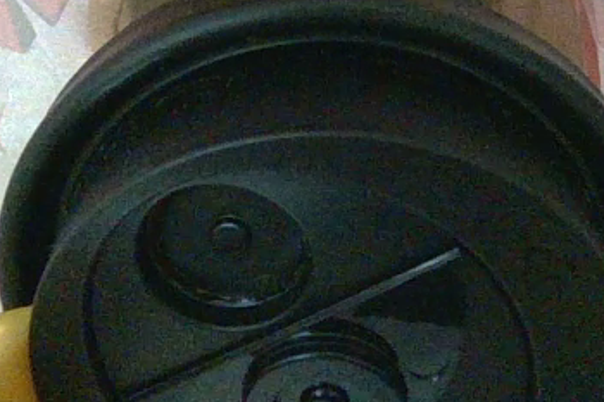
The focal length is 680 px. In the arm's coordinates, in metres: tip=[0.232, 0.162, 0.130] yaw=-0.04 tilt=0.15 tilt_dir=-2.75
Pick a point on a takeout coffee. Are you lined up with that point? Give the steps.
Takeout coffee: at (332, 259)
Going straight down, the gripper lands at: (329, 344)
Error right in the picture ≈ 0.001 m
Error up in the picture ≈ 0.024 m
Picture right, in the arm's axes = (cos(yaw), sin(yaw)) = (cos(-0.04), sin(-0.04)) = (0.999, -0.040)
Picture up, in the arm's axes = (-sin(yaw), cos(yaw)) = (0.040, 0.999)
Move = error right × picture right + error up × picture up = 0.001 × (0.999, -0.040) + 0.024 × (0.040, 0.999) = (0.002, 0.024) m
Target = tip + move = (0.232, 0.162) + (0.002, 0.024) = (0.234, 0.186) m
Length of the move = √(0.002² + 0.024²) = 0.024 m
Lined up (within 0.02 m)? 0.024 ≥ 0.02, so no
